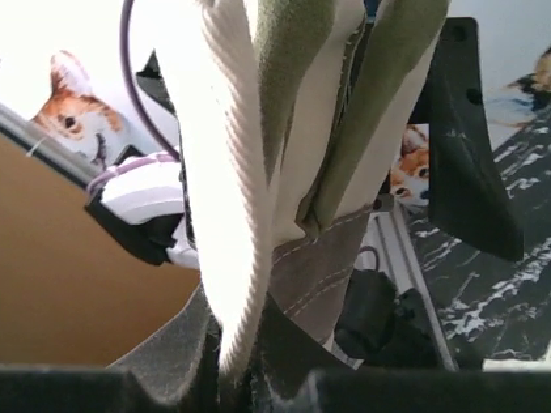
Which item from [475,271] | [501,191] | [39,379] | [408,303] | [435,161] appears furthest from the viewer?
[408,303]

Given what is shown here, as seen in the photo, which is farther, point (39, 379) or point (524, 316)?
point (524, 316)

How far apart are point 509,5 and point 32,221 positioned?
3.089 ft

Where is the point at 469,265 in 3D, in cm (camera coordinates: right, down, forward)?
(24.4, 7.5, 66.3)

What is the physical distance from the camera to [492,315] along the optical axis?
0.59 metres

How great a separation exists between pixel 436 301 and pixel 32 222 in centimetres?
81.4

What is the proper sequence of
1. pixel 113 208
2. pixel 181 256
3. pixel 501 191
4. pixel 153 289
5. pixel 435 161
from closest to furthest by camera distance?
1. pixel 501 191
2. pixel 435 161
3. pixel 113 208
4. pixel 181 256
5. pixel 153 289

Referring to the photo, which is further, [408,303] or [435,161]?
[408,303]

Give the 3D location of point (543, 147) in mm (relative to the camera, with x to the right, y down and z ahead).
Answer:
(348, -77, 688)

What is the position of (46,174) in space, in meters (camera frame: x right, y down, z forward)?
(-0.449, -0.063, 0.978)

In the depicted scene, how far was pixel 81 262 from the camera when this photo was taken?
3.596ft

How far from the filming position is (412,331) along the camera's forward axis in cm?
60.7

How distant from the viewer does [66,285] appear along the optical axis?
1.13 metres

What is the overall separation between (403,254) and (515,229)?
597mm

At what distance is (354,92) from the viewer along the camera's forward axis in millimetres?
151

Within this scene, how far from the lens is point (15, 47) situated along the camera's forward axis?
0.74 metres

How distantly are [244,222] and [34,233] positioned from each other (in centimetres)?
110.2

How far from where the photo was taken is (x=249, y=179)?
0.266ft

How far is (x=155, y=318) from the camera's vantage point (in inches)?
46.06

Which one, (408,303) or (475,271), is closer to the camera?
(475,271)

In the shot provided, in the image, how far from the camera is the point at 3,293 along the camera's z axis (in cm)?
115.7

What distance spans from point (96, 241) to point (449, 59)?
953 millimetres

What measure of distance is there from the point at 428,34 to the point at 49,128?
781 mm
